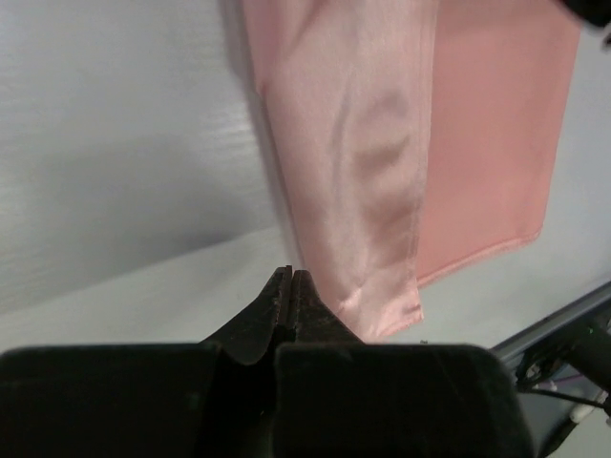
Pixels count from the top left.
what's the real distance the spot at pixel (104, 121) to the spot at pixel (9, 321)
Measure in inches. Roughly is fine. Format: JSON
Answer: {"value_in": 3}
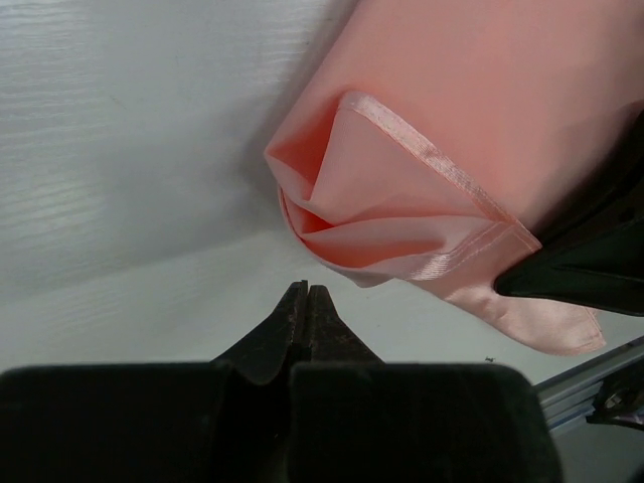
what's the real distance the spot at pixel (277, 116) to the spot at pixel (611, 249)
Measure in inches. Roughly is fine. Format: JSON
Answer: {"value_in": 7}
